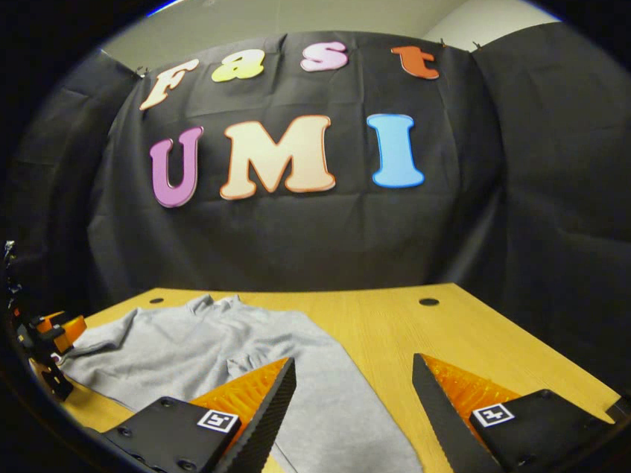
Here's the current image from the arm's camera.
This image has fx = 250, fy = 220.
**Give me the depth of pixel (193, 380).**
26.1 cm

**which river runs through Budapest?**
The Danube

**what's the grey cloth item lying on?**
It's lying on the wooden table.

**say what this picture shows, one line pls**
A wide-angle gripper view of a table with a grey piece of clothing on it, in front of a black backdrop with coloured letters.

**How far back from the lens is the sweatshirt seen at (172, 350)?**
32.2 cm

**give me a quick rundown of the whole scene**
A gripper with two black and orange fingers faces a light wooden table with a grey garment lying on its left side. Black fabric hangs behind the table with colourful letters on it. Another black and orange device is partly visible at the left edge.

